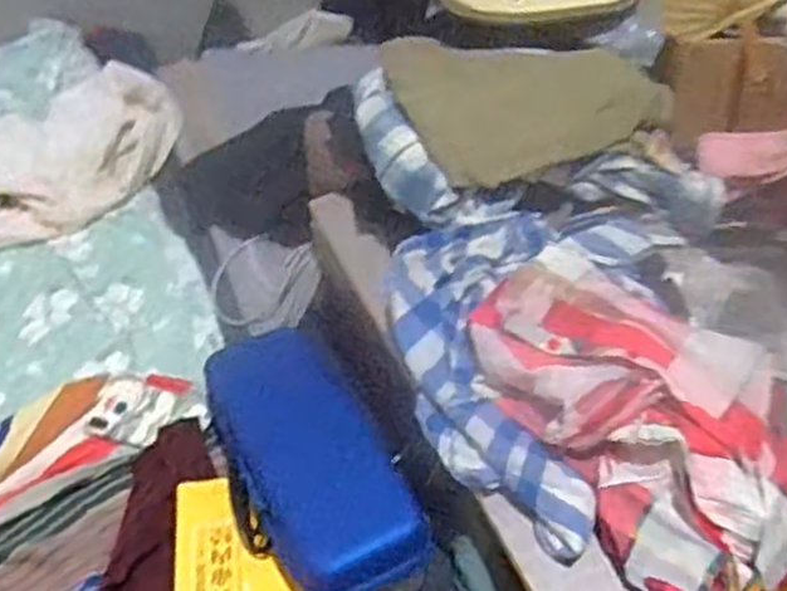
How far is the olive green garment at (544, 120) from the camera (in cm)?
97.0
